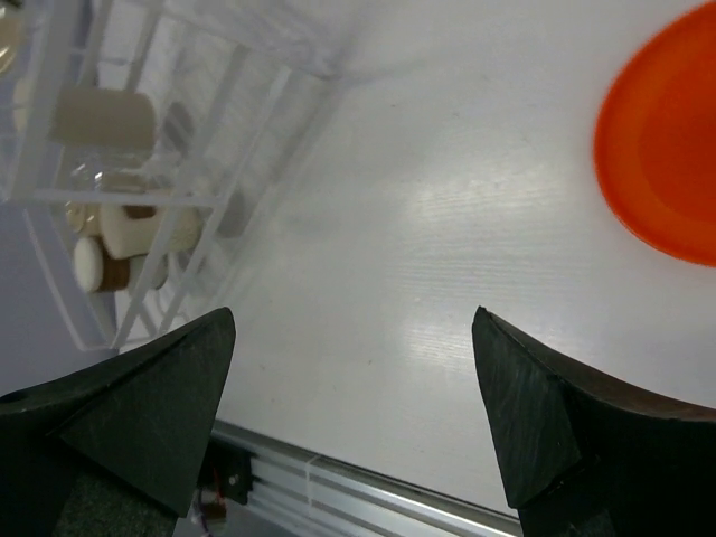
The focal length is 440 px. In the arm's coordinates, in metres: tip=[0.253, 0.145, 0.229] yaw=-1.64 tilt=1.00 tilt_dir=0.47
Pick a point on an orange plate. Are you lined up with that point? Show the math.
Orange plate: pixel (655, 142)
Where the gripper would land if lowered straight down: (549, 277)
Gap right in the picture: about 0.063 m
Gap up in the picture: about 0.088 m
Picture right, in the arm's axes = (cos(yaw), sin(yaw)) = (cos(-1.64), sin(-1.64)) = (-0.069, -0.998)
Picture up, in the arm's axes = (-sin(yaw), cos(yaw)) = (0.998, -0.069)
Move = gap right * picture right + gap up * picture up = 0.063 * (-0.069, -0.998) + 0.088 * (0.998, -0.069) = (0.083, -0.069) m
Target = tip + move = (0.253, 0.145) + (0.083, -0.069) = (0.336, 0.076) m
Length of the move = sqrt(0.083^2 + (-0.069)^2) = 0.108 m
Lined up (within 0.02 m)? 0.108 >= 0.02, so no
